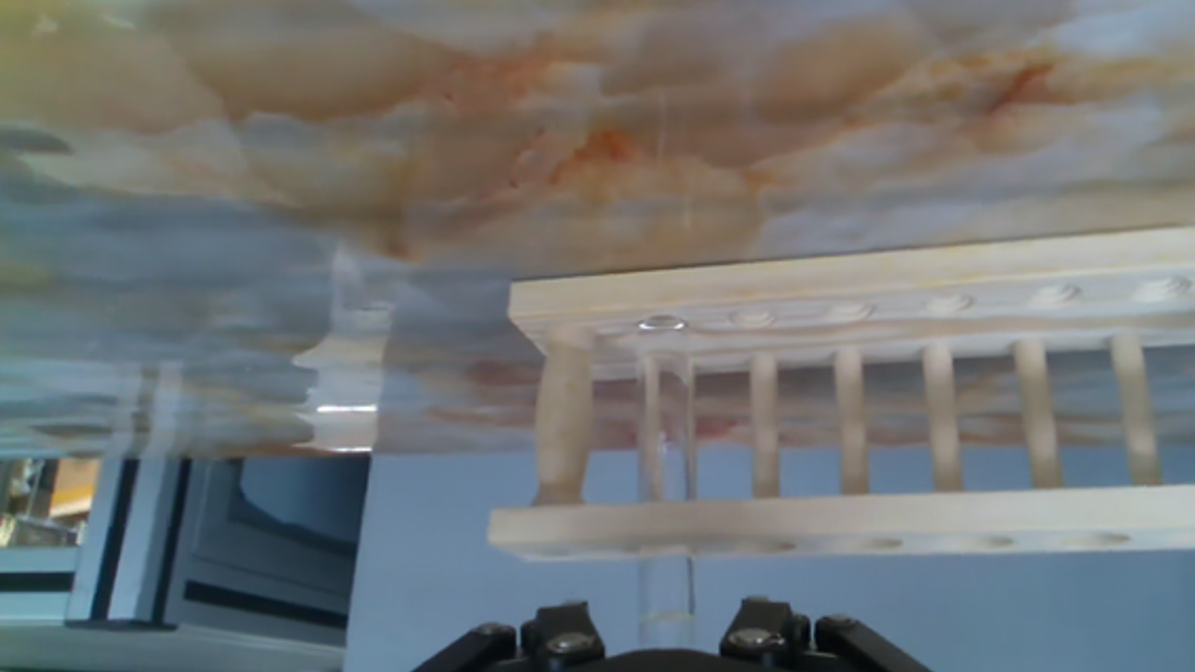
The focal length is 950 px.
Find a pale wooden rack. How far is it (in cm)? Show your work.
Pixel: (1122, 291)
Endpoints: (915, 251), (923, 552)
Size in the image = √((923 − 915)² + (552 − 251)²) = 301 px
Actual size ≈ 8.3 cm
Depth = focal length × actual size ÷ size in the image = 950 × 8.3 ÷ 301 = 26.2 cm
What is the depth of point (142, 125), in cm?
21.7
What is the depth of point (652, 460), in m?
0.288
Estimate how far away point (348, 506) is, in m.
0.793
